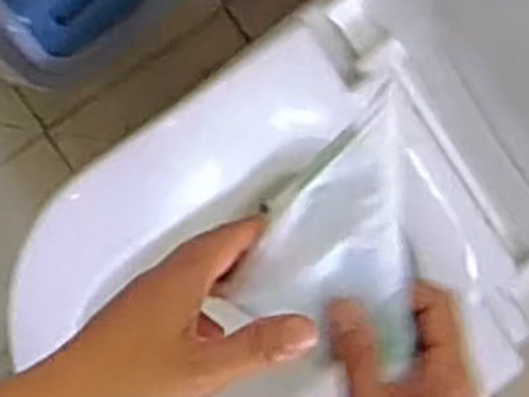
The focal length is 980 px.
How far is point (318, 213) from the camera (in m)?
0.461
